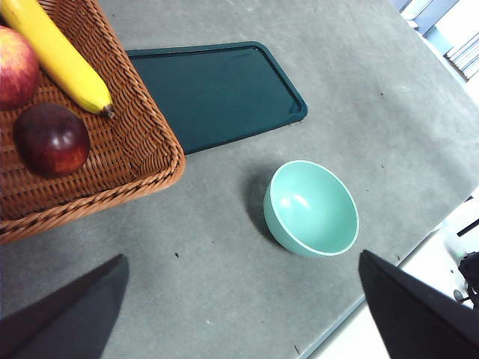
From the viewpoint of someone looking back toward the camera, is the red-orange fruit at [17, 65] on their right or left?
=> right
If the gripper's lateral error is its position minus the yellow banana's, with rightward positive in the camera view, is that error positive or negative?
=> positive
If the camera image were mistakenly flipped horizontally, would the dark maroon plum appear to the left or right of the gripper?
=> right
